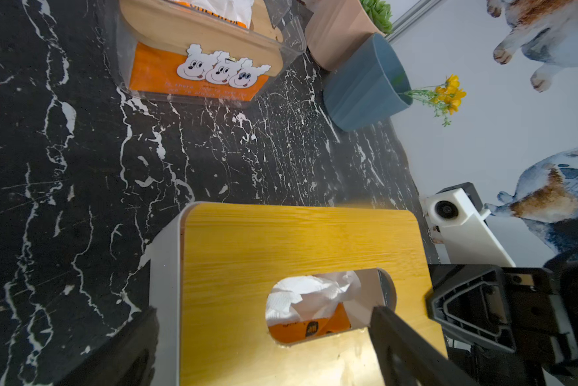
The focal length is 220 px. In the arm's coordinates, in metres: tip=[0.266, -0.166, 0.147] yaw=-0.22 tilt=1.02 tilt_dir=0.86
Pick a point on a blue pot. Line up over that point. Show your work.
Blue pot: pixel (361, 99)
Where the gripper would land: (230, 312)
Gap right in the image ~ 0.247 m
Gap up in the image ~ 0.298 m
Image right, in the arm's axes = (cos(yaw), sin(yaw)) = (cos(-0.22), sin(-0.22)) = (0.976, -0.218)
Image up, in the arm's axes = (-sin(yaw), cos(yaw)) = (0.218, 0.976)
Move = gap right * image right + gap up * image up = 0.247 * (0.976, -0.218) + 0.298 * (0.218, 0.976) = (0.306, 0.237) m
Goal = tip + move = (0.266, -0.166) + (0.306, 0.237) = (0.572, 0.071) m
Distance to move = sqrt(0.306**2 + 0.237**2) = 0.387 m
Lined up before the move (within 0.02 m)? 0.387 >= 0.02, so no
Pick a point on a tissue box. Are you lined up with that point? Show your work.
Tissue box: pixel (225, 250)
Where the gripper would land: (230, 312)
Gap right in the image ~ -0.006 m
Gap up in the image ~ 0.030 m
Image right, in the arm's axes = (cos(yaw), sin(yaw)) = (cos(-0.22), sin(-0.22)) = (0.976, -0.218)
Image up, in the arm's axes = (-sin(yaw), cos(yaw)) = (0.218, 0.976)
Move = gap right * image right + gap up * image up = -0.006 * (0.976, -0.218) + 0.030 * (0.218, 0.976) = (0.001, 0.031) m
Goal = tip + move = (0.266, -0.166) + (0.001, 0.031) = (0.267, -0.135) m
Distance to move = sqrt(0.001**2 + 0.031**2) = 0.031 m
Lined up (within 0.02 m)? 0.031 >= 0.02, so no
